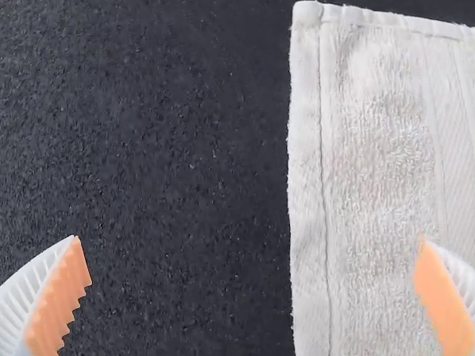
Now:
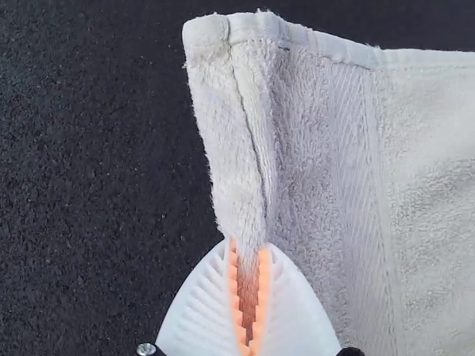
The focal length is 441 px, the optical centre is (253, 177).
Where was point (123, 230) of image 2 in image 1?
[265, 146]
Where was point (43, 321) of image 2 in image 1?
[177, 221]
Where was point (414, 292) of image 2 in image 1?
out of view
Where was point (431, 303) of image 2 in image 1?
out of view
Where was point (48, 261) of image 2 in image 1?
[192, 167]
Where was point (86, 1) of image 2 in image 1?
out of view
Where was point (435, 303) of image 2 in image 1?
out of view
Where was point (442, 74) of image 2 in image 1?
out of view
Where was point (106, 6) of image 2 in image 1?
out of view
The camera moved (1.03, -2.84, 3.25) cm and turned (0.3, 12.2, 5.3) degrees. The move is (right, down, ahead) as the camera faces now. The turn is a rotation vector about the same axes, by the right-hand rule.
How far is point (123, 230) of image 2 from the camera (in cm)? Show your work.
Same point in image 1: (265, 146)
Lens distortion: too large to triangulate
Estimated depth ≈ 14.4 cm
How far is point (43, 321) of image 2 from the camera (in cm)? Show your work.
Same point in image 1: (177, 221)
Lens distortion: too large to triangulate
Estimated depth ≈ 13.1 cm
